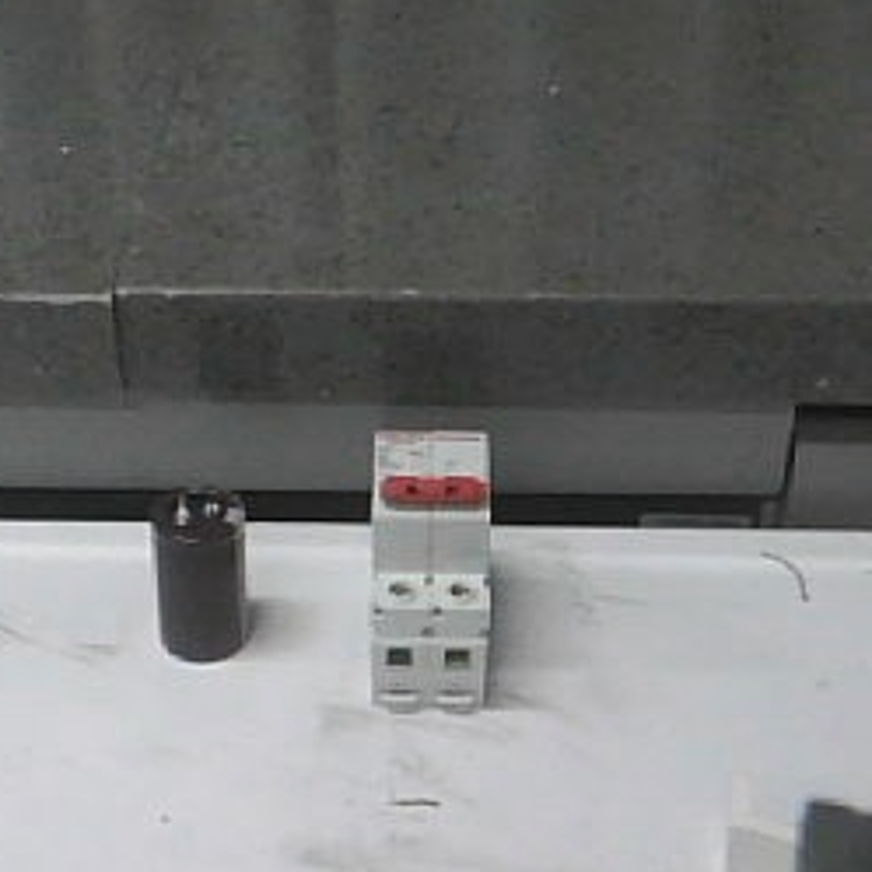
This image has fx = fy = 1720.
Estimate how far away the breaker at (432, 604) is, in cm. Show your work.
Actual span ~ 8.3 cm
Opposite edges: (432, 432), (432, 705)
Span in pixels = 705 - 432 = 273 px
Distance from the camera = focal length * actual span / span in pixels = 1720 * 8.3 / 273 = 52.3 cm
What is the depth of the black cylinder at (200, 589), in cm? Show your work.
Actual span ~ 5.7 cm
Opposite edges: (196, 488), (203, 659)
Span in pixels = sqrt((203 - 196)**2 + (659 - 488)**2) = 171 px
Distance from the camera = focal length * actual span / span in pixels = 1720 * 5.7 / 171 = 57.3 cm
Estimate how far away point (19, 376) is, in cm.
57.6
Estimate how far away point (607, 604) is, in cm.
56.9
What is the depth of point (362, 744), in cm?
52.2
